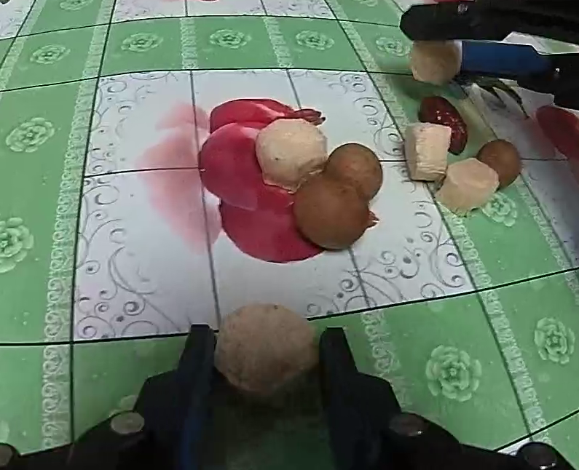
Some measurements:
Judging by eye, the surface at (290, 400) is 0.12 m from the camera.
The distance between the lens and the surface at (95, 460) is 0.07 m.
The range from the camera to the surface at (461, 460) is 0.07 m.
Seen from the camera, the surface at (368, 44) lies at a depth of 0.25 m.
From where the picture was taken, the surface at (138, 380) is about 0.12 m away.
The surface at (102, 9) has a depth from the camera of 0.24 m.
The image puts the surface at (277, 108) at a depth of 0.20 m.
